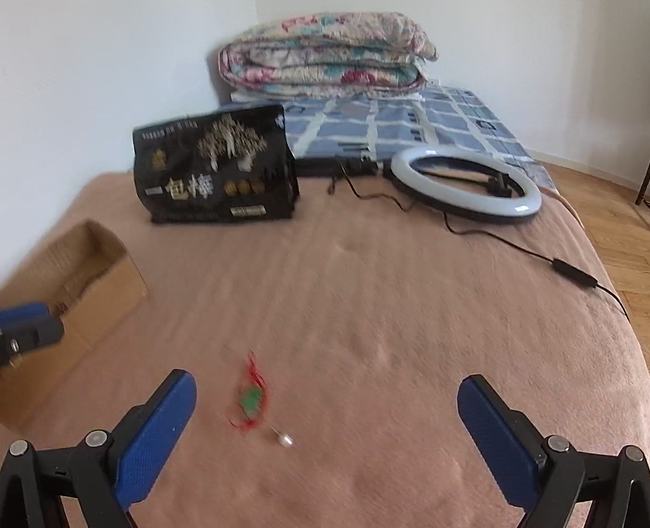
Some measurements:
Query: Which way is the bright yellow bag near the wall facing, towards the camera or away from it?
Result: The bag near the wall is black rather than yellow, and its printed front faces the camera.
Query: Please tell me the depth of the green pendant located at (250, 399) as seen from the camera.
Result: By my estimate, the green pendant located at (250, 399) is 23.5 centimetres from the camera.
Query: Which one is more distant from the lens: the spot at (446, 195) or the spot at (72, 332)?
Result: Measured from the camera, the farther of the spot at (446, 195) and the spot at (72, 332) is the spot at (446, 195).
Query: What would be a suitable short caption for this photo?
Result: Robot gripper over a bed with assorted items
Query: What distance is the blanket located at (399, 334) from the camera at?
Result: By my estimate, the blanket located at (399, 334) is 27.7 centimetres from the camera.
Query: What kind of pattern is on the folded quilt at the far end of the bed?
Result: The folded quilt has a colourful floral pattern.
